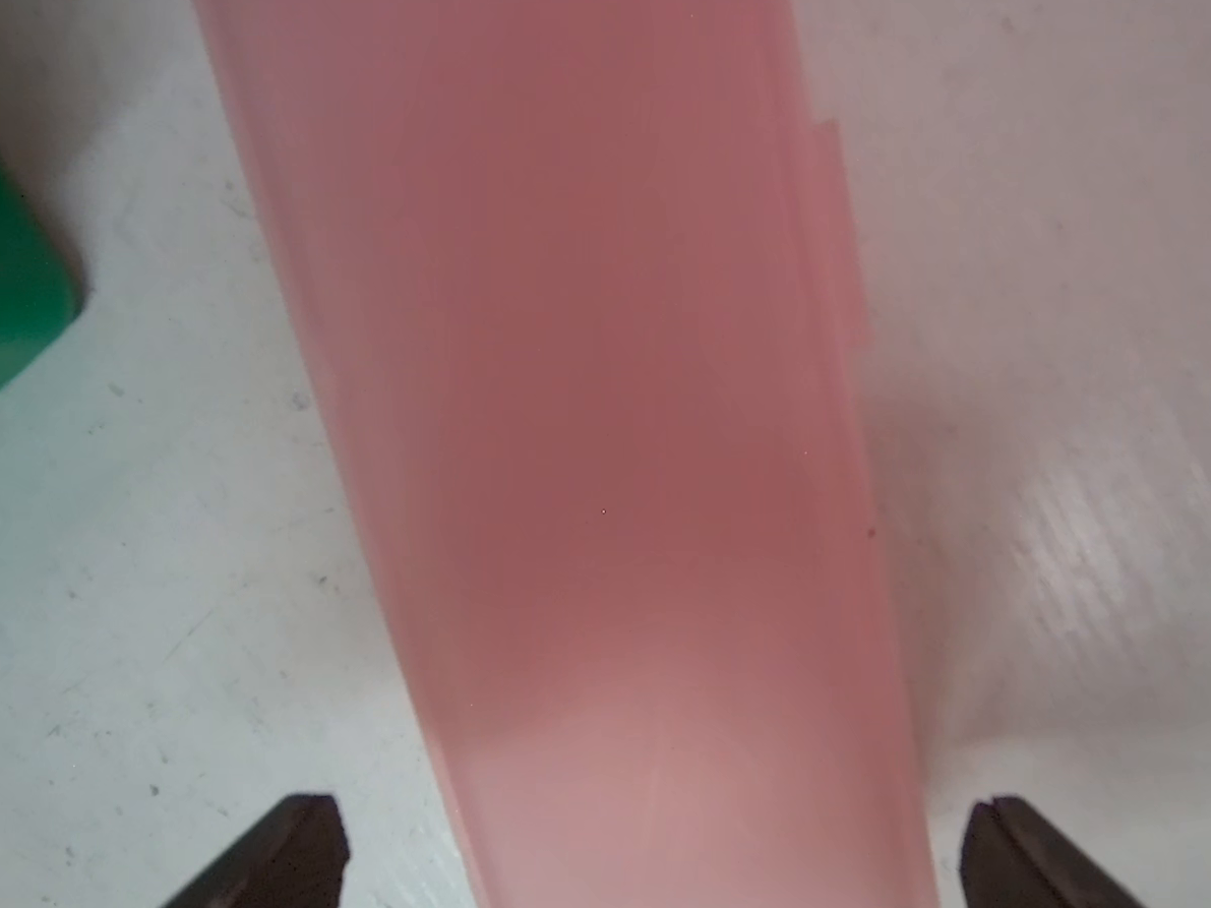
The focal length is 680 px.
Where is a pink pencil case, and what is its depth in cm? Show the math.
Pixel: (619, 422)
Endpoints: (340, 468), (855, 337)
Apparent size = √((855 - 340)² + (468 - 337)²) = 531 px
Physical size ≈ 9.0 cm
Depth = focal length × physical size / apparent size = 680 × 9.0 / 531 = 11.5 cm
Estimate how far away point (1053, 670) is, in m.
0.108
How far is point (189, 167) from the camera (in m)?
0.111
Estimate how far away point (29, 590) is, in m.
0.139
